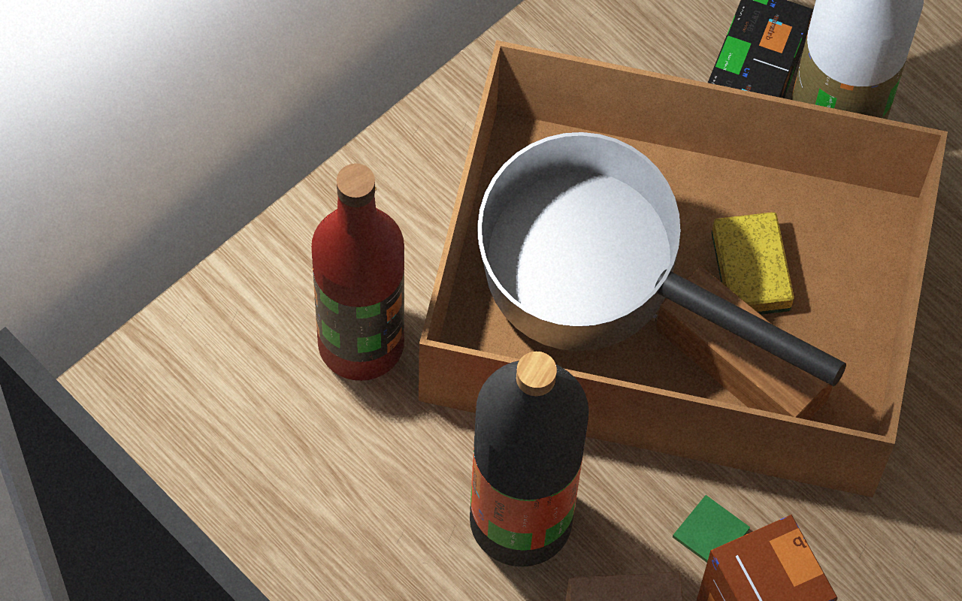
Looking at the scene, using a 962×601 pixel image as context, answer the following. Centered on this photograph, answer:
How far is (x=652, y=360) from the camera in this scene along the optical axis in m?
2.46

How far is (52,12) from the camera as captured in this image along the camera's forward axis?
209.9 cm

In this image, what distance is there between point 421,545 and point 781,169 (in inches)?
19.14

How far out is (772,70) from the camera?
251.1 centimetres

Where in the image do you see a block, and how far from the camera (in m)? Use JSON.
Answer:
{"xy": [740, 357], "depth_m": 2.408}

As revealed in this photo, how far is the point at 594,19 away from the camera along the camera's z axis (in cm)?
261.3

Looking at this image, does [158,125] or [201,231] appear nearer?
[158,125]

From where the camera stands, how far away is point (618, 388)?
2.33 meters

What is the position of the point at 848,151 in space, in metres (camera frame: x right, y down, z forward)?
(0.326, -0.132, 2.491)

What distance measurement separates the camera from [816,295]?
2.49 m

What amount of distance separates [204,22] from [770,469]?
0.61m

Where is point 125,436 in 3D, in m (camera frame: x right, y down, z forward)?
(-0.306, 0.117, 2.422)

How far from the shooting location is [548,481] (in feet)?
7.25

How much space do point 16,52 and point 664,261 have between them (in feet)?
2.07

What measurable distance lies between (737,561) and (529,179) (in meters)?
0.45

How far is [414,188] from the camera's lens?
8.308 feet

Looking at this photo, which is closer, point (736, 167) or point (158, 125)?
point (158, 125)
